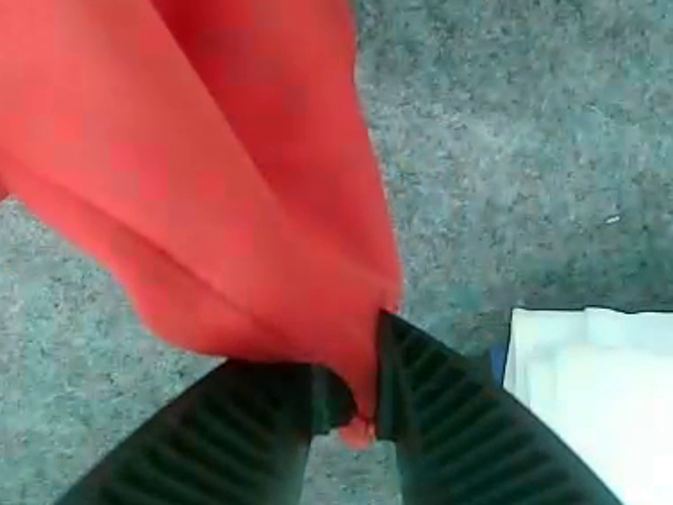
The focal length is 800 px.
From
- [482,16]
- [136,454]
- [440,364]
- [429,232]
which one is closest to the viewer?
[136,454]

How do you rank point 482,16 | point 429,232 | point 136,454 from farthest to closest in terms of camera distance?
point 429,232 > point 482,16 > point 136,454

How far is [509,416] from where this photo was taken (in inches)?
4.15

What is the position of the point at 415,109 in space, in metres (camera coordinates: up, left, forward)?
(0.036, -0.020, 0.200)

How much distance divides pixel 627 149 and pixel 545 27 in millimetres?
39

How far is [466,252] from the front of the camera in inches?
8.56

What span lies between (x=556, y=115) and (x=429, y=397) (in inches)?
4.40

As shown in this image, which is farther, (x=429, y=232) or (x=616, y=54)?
(x=429, y=232)

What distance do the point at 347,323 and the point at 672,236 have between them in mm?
122

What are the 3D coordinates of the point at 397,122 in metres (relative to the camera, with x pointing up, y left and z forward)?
(0.033, -0.015, 0.202)

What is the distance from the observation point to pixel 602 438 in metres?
0.187

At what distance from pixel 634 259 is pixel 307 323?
126mm

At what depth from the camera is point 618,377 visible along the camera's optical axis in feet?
0.608

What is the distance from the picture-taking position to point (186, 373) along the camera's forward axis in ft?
0.773

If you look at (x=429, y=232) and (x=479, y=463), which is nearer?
(x=479, y=463)

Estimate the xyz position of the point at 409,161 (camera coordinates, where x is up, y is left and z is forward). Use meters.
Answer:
(0.024, -0.019, 0.207)

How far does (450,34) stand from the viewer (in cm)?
19.2

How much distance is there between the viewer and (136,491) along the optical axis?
0.093m

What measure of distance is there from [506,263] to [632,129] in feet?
0.161

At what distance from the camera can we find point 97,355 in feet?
0.765

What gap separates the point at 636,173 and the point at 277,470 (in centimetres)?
14.1

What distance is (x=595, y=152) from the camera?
0.666ft

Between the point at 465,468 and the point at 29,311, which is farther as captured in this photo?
the point at 29,311
